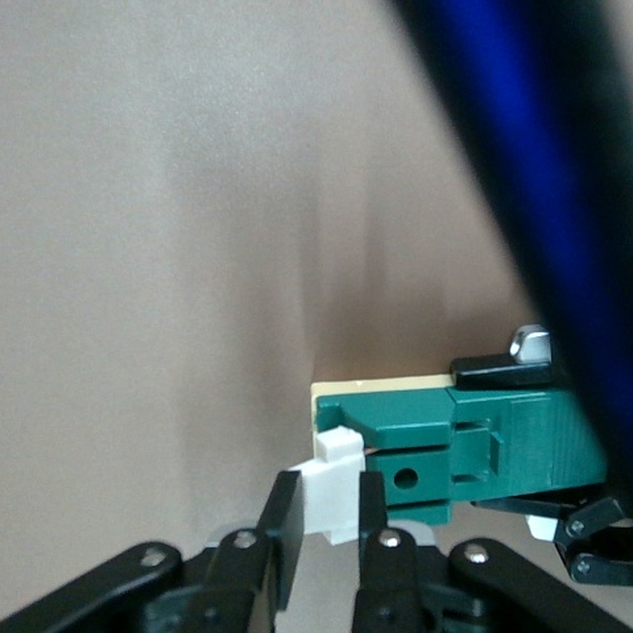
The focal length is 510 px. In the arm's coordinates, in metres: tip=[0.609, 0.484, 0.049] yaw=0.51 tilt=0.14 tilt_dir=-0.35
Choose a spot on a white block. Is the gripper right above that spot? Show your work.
White block: at (329, 496)
Spot straight below the gripper: (329, 504)
Gap right in the picture ~ 0.000 m
Gap up in the picture ~ 0.002 m
Picture right, in the arm's axes = (cos(yaw), sin(yaw)) = (cos(0.51), sin(0.51)) = (0.873, 0.488)
Picture up, in the arm's axes = (-sin(yaw), cos(yaw)) = (-0.488, 0.873)
Move = gap right * picture right + gap up * picture up = 0.000 * (0.873, 0.488) + 0.002 * (-0.488, 0.873) = (-0.001, 0.002) m
New position = tip + move = (0.609, 0.484) + (-0.001, 0.002) = (0.608, 0.486) m
Length of the move = sqrt((-0.001)**2 + 0.002**2) = 0.002 m
Lined up (within 0.02 m)? 0.002 < 0.02, so yes
